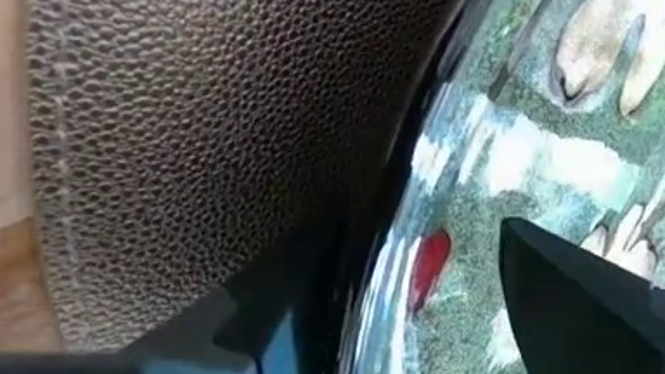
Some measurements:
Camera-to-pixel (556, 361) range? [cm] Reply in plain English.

That's 8.3 cm.

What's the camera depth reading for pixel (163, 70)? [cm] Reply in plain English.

Approximately 7.3 cm.

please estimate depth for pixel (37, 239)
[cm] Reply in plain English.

The depth is 7.3 cm.

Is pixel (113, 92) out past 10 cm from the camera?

No

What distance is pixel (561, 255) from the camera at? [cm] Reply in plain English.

Its depth is about 8.5 cm.

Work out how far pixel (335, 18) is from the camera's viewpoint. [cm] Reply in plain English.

Somewhere near 8.6 cm.

